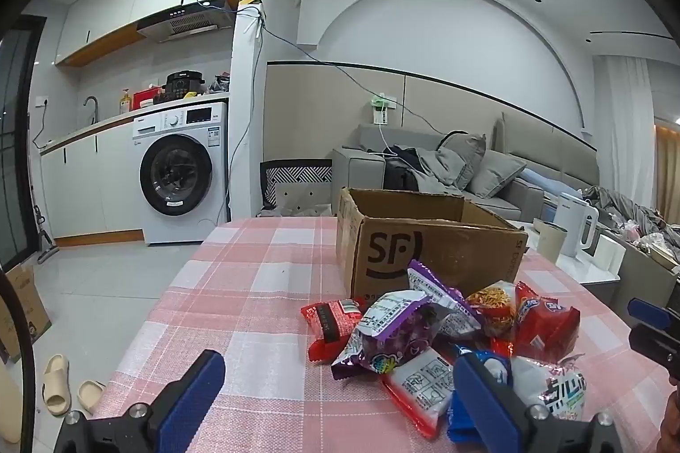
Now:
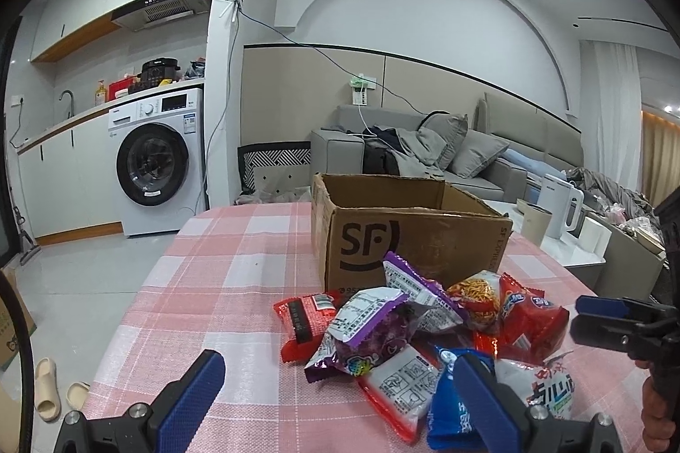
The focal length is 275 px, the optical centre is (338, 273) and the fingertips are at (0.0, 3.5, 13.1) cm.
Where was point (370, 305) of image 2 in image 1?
[397, 305]
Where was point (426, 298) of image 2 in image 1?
[447, 302]
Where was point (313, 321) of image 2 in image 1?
[340, 323]
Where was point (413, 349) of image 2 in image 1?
[433, 351]
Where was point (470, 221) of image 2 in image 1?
[488, 234]
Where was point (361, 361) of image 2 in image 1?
[385, 359]
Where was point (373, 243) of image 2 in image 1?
[397, 252]
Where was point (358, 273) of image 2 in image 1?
[382, 280]
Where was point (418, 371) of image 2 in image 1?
[439, 371]
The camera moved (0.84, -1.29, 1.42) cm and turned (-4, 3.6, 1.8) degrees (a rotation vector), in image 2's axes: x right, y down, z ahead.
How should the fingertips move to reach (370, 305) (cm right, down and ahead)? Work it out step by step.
In image 1: (397, 305)
Lens distortion: small
With the camera's turn undone = (397, 305) rotated by (4, -3.6, -1.8) degrees = (380, 284)
Shift in y = 284 − 305 = -21 px
Pixels from centre = 284 − 273 = 11 px
Depth = (focal length × move down − pixels from centre × move ahead) / shift = (275 × (-1.29) − 11 × 1.42) / (-21) = (-354.75 − 15.62) / (-21) = -370.37 / (-21) = 17.6 cm
Right of the camera = (x − centre x) × depth / focal length = (370 − 338) × 17.6 / 275 = 2.0 cm
Down from the camera = (y − centre y) × depth / focal length = (305 − 273) × 17.6 / 275 = 2.0 cm
From the fingertips = (right, down, depth) − fingertips = (2.0, 2.0, 17.6) − (0.0, 3.5, 13.1) = (2.0, -1.5, 4.5) cm
Would closing now pinch that exact spot? no
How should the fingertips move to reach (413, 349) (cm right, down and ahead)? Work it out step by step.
In image 1: (433, 351)
Lens distortion: small
With the camera's turn undone = (433, 351) rotated by (4, -3.6, -1.8) degrees = (415, 327)
Shift in y = 327 − 349 = -22 px
Pixels from centre = 327 − 273 = 54 px
Depth = (focal length × move down − pixels from centre × move ahead) / shift = (275 × (-1.29) − 54 × 1.42) / (-22) = (-354.75 − 76.68) / (-22) = -431.43 / (-22) = 19.6 cm
Right of the camera ≈ 5.7 cm
Down from the camera ≈ 5.7 cm
From the fingertips = (right, down, depth) − fingertips = (5.7, 5.7, 19.6) − (0.0, 3.5, 13.1) = (5.7, 2.2, 6.5) cm
Would closing now pinch that exact spot? no
